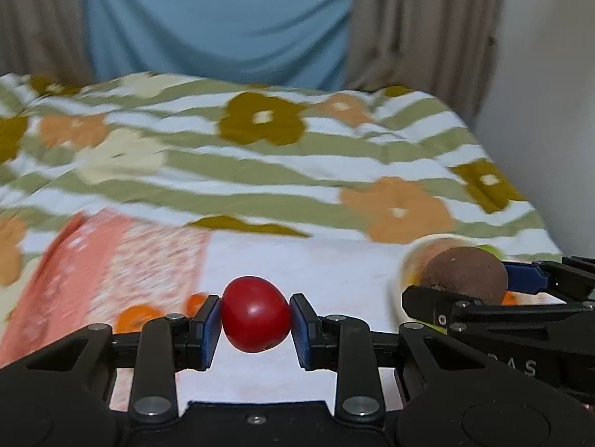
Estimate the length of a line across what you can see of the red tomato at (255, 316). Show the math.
True size ~ 3.2 cm
Edges: (242, 277), (266, 348)
Apparent size = sqrt((266 - 242)**2 + (348 - 277)**2) = 75 px
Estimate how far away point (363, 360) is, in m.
0.081
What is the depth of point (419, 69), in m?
1.153
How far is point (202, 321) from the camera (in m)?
0.117
